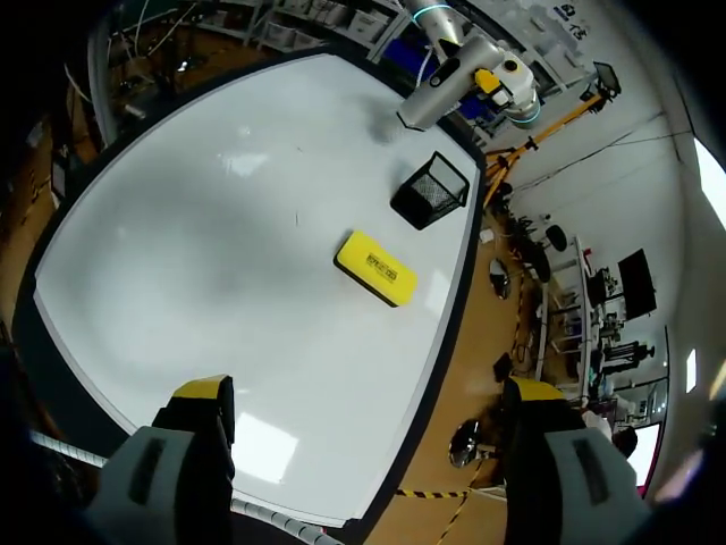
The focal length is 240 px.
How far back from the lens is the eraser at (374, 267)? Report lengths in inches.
The camera sees the eraser at (374, 267) at a depth of 11.6 in.

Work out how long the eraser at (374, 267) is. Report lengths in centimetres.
The longest side of the eraser at (374, 267) is approximately 11.3 cm.

